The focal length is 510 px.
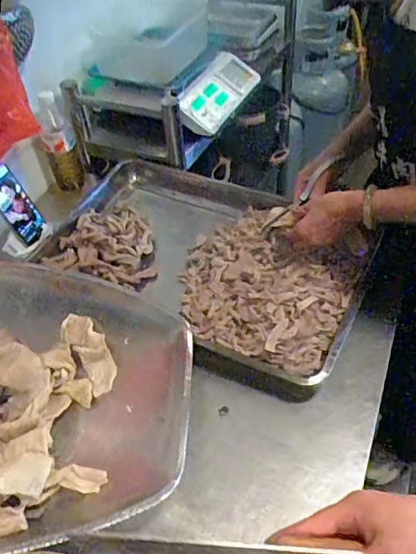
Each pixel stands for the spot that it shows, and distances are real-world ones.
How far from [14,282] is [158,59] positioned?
0.642m

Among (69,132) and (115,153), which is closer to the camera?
(69,132)

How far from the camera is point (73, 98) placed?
100.9 centimetres

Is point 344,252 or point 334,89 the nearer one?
point 344,252

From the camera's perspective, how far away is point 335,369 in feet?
2.367

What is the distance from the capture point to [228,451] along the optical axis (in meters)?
0.660

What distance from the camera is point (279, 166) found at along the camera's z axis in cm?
150.7

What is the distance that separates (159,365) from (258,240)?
25.8 cm

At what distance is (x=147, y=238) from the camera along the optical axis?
0.928m

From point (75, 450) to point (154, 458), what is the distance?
11.1 cm

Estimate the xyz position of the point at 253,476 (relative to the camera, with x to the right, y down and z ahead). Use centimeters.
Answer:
(5.7, 25.1, 64.0)

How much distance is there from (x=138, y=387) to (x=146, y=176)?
47.8cm

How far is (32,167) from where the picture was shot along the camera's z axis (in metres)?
0.944

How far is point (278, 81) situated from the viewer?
1.447 metres

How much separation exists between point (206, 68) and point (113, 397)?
740 millimetres

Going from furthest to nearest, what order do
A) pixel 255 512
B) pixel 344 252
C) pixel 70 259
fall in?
pixel 70 259 → pixel 344 252 → pixel 255 512

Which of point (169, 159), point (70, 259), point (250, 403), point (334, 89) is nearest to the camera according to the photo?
point (250, 403)

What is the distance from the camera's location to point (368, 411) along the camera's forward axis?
2.235ft

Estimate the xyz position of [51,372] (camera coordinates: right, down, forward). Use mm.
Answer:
(-220, 134, 715)

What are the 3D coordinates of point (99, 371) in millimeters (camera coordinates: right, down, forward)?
(-155, 136, 729)

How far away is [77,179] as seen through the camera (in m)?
1.040

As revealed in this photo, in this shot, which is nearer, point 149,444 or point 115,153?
point 149,444

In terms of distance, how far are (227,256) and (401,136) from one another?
32.3 centimetres
